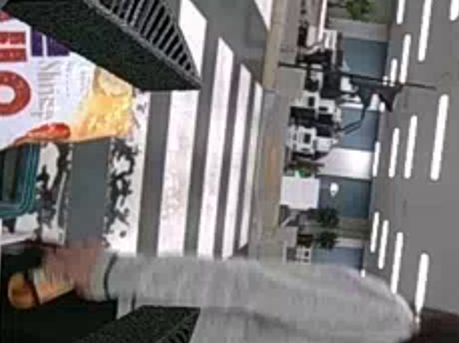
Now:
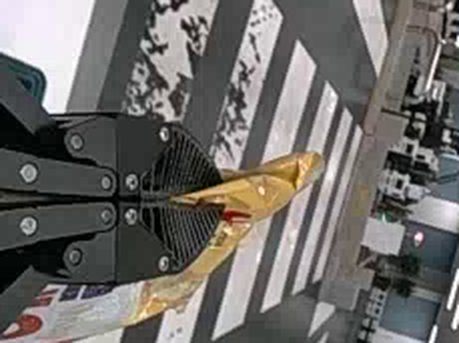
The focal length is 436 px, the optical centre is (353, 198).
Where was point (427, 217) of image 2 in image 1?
[338, 169]
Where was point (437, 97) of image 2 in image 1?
[330, 46]
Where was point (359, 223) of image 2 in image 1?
[274, 184]
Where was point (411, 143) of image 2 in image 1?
[312, 95]
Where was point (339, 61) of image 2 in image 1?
[228, 14]
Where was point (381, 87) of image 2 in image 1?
[274, 40]
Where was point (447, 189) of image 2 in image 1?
[353, 138]
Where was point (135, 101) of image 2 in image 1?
hidden
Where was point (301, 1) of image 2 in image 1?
out of view
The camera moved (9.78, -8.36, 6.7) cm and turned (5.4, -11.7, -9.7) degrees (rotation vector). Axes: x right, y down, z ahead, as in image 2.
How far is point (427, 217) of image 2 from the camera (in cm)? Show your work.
In image 1: (338, 169)
Lens distortion: small
With the camera's turn undone = (338, 169) rotated by (-5.4, 11.7, 9.7) degrees = (429, 215)
Shift in x = 429 - 427 = 2 px, too small to triangulate
Depth by eye ≈ 1434.1 cm
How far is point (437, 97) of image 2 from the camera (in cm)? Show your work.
In image 1: (330, 46)
Lens distortion: small
With the camera's turn undone = (330, 46) rotated by (-5.4, 11.7, 9.7) degrees = (441, 95)
Shift in x = 441 - 437 = 4 px, too small to triangulate
Depth by eye ≈ 889.3 cm
